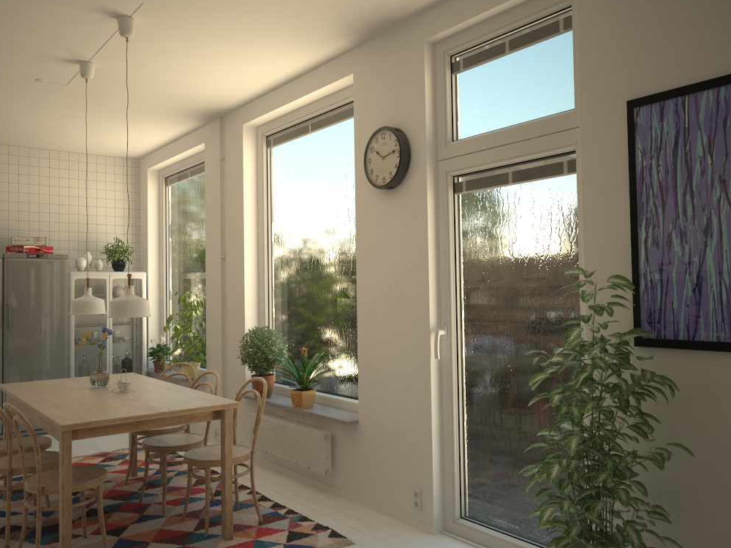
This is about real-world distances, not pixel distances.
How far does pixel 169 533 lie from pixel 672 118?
3281mm

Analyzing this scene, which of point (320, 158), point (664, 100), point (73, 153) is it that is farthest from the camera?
point (73, 153)

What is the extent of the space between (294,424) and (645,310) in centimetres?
269

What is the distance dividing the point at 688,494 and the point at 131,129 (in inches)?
214

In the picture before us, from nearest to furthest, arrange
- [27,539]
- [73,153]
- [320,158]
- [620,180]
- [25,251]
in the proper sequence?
[620,180], [27,539], [320,158], [25,251], [73,153]

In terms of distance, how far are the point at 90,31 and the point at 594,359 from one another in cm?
333

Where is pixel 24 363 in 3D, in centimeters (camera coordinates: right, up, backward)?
(-325, -85, -619)

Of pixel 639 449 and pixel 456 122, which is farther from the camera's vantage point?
pixel 456 122

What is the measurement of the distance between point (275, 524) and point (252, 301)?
2095mm

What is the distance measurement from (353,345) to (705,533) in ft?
8.15

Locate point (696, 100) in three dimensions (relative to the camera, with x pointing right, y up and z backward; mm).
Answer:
(1238, 650, -2422)

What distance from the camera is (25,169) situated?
6712 millimetres

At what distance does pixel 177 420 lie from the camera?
3.41 m

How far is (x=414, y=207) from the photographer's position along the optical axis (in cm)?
369

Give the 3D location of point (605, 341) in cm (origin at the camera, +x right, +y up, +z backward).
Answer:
(92, -26, -248)

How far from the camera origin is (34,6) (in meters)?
3.46

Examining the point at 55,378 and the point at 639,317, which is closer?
the point at 639,317

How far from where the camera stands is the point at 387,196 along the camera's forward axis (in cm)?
389

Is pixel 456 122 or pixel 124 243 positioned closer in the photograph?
pixel 456 122

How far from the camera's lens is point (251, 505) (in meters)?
4.09

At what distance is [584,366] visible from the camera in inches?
93.1

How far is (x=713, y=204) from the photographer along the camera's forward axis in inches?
93.4

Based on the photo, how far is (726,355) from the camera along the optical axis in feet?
7.73
